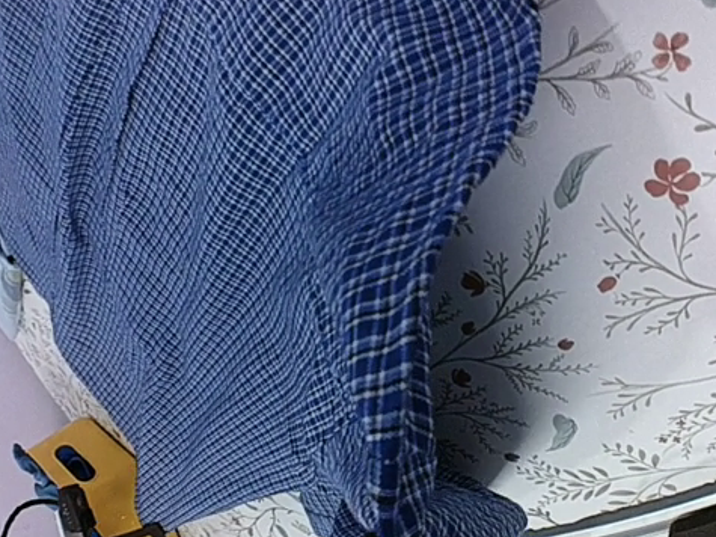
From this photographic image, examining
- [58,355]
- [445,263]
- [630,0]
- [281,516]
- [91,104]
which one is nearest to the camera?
[630,0]

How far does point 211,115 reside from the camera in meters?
0.242

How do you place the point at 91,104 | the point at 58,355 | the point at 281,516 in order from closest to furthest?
1. the point at 91,104
2. the point at 281,516
3. the point at 58,355

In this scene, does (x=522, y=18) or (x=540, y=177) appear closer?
(x=522, y=18)

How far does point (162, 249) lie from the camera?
0.326m

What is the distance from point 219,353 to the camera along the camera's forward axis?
1.029 feet

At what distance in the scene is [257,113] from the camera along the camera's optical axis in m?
0.224

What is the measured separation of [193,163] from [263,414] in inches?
5.96

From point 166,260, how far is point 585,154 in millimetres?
263

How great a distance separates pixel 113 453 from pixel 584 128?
2.359ft

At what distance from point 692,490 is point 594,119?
7.43 inches

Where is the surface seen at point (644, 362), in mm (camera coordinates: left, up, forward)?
(-122, -40, 193)

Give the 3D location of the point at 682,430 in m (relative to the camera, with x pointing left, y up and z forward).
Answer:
(-0.148, -0.073, 0.195)

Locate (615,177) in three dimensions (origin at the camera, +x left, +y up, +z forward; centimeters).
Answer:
(-9.4, 3.4, 16.9)

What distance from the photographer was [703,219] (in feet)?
0.512

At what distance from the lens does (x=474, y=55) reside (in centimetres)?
15.5

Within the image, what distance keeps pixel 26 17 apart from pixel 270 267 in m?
0.299

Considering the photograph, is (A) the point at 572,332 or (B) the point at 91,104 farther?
(B) the point at 91,104

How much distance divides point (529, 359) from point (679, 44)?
150mm

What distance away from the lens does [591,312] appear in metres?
0.198

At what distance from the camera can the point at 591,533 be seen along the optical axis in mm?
252

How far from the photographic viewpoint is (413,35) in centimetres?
16.3

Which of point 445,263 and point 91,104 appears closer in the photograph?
point 445,263
